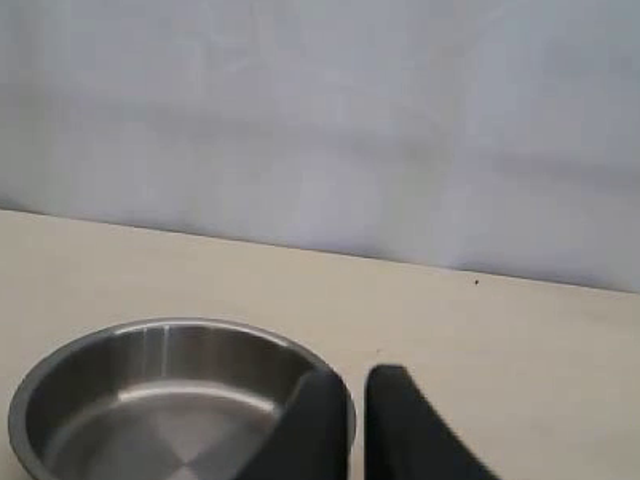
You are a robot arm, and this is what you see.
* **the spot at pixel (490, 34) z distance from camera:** 63.8 cm
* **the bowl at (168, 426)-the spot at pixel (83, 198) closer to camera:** The bowl at (168, 426)
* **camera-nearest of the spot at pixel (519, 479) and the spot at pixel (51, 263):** The spot at pixel (519, 479)
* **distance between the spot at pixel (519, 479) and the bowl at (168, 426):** 21.0 cm
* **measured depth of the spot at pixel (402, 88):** 66.1 cm
